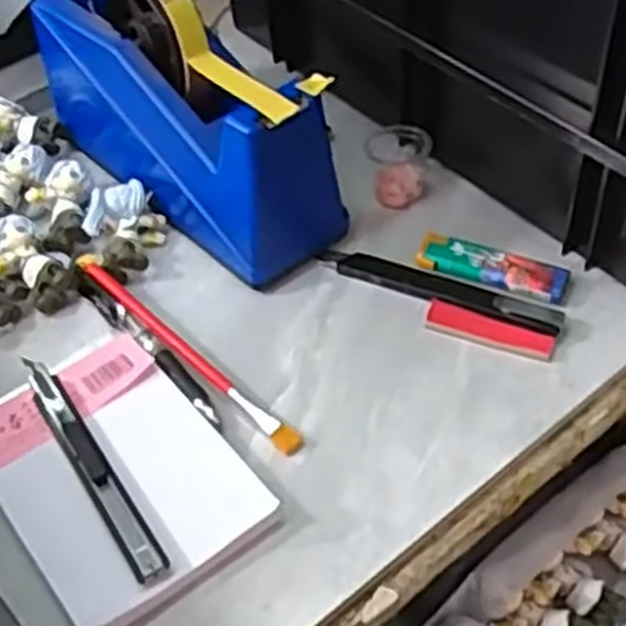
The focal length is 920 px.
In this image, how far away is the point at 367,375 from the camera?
1.470ft

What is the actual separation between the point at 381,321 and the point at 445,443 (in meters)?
0.077

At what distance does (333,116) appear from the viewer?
0.587 meters

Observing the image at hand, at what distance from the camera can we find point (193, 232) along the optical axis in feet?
1.715

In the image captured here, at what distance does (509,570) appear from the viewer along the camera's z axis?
484 mm

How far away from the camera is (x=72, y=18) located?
0.499 meters

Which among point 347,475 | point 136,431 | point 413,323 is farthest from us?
point 136,431

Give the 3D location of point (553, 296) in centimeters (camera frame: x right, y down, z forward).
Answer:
(12.2, -0.9, 47.1)

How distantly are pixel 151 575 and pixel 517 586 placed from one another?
0.209m

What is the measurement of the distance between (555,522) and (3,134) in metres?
0.398

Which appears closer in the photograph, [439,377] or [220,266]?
[439,377]

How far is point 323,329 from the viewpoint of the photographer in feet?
1.545

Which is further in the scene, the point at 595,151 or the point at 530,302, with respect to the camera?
the point at 530,302

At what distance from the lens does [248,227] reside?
457 millimetres

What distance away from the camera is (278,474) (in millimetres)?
411

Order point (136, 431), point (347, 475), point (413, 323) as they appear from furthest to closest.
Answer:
point (136, 431), point (413, 323), point (347, 475)

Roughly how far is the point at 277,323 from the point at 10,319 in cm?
14.1

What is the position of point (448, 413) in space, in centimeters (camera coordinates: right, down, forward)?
(6.3, 4.7, 43.3)

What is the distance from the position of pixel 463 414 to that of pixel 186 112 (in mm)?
207

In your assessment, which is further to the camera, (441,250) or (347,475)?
(441,250)

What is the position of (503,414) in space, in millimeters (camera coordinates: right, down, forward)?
(88, 47, 429)

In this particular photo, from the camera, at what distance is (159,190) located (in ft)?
1.711

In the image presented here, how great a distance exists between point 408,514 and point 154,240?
21.6 centimetres
